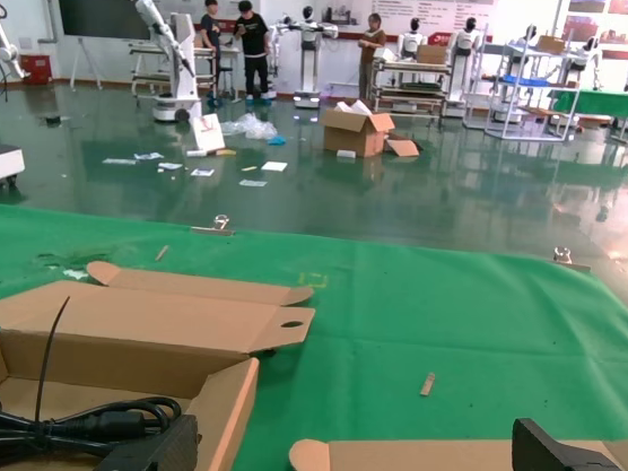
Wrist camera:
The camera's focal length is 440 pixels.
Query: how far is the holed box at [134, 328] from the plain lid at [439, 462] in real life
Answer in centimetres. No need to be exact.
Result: 31 centimeters.
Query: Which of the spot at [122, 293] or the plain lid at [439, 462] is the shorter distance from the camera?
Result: The plain lid at [439, 462].
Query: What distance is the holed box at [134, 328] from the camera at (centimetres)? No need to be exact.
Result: 44 centimeters.
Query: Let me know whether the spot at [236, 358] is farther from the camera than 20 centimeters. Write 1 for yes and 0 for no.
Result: 1
